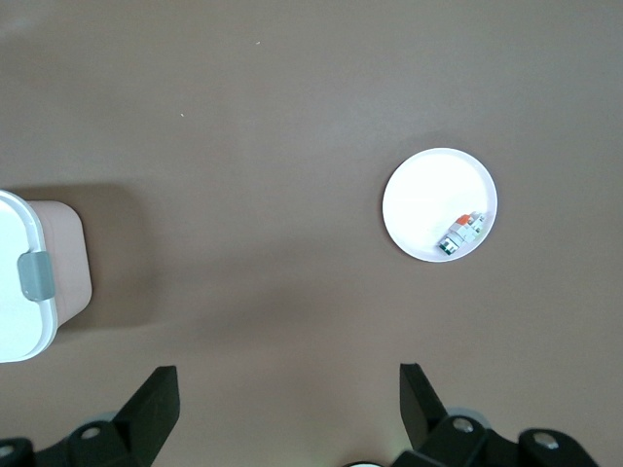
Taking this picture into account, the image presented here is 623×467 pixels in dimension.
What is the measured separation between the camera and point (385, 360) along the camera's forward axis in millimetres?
664

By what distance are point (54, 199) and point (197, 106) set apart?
0.293 m

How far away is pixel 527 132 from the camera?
1.980 feet

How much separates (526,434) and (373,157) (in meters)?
0.547

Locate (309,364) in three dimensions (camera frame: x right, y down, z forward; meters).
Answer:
(-0.008, 0.230, 0.668)

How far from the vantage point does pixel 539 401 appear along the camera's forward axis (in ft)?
2.199

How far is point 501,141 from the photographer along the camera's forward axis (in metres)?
0.607

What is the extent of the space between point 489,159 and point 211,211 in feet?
1.527

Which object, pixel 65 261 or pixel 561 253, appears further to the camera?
pixel 561 253

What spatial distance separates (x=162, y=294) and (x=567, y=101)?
2.435ft

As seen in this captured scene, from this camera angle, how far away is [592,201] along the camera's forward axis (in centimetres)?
61.7

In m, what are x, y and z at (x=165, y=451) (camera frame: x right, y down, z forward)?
(-0.277, 0.407, 0.699)

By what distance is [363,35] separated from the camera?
1.926ft

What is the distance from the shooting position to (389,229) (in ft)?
2.030

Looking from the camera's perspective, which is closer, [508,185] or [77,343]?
[508,185]

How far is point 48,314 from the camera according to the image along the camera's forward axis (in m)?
0.504

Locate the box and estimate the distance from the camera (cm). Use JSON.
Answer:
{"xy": [19, 282], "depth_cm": 49.1}

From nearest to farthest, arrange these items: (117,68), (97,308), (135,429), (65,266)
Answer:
(135,429)
(65,266)
(117,68)
(97,308)

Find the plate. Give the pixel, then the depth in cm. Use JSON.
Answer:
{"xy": [419, 195], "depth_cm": 61.8}
